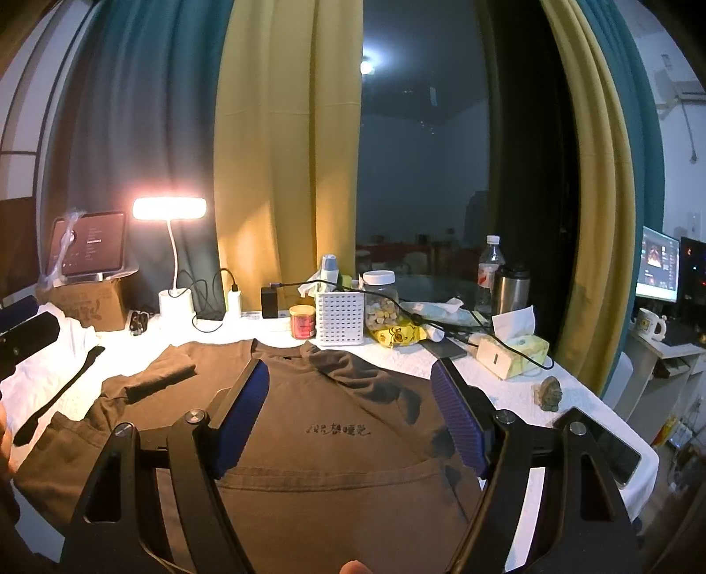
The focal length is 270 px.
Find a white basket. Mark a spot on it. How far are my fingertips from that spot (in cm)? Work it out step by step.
Where the fingertips would meet: at (350, 364), depth ~ 12.9 cm
White basket: at (339, 311), depth ~ 53.6 cm
Forward = object depth - fingertip depth = 53.6 - 12.9 = 40.7 cm
Right of the fingertips ~ -1.8 cm
Down from the fingertips ~ 0.8 cm
Straight-line distance = sqrt(forward**2 + right**2 + down**2) = sqrt(40.7**2 + (-1.8)**2 + 0.8**2) = 40.7 cm
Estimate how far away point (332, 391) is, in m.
0.387
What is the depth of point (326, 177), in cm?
52.4
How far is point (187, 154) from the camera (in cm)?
48.0
